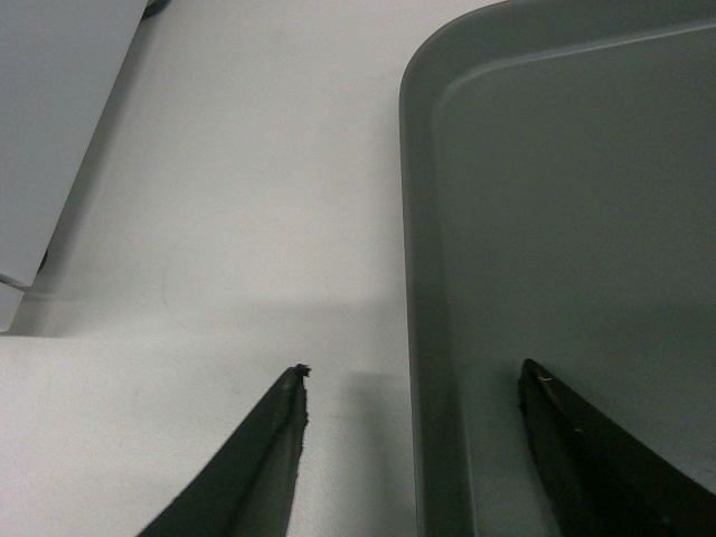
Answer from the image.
> Estimate the distance from the fingertips to the tray at <557, 118>. In cm, please. Leave out the unit.
9.8
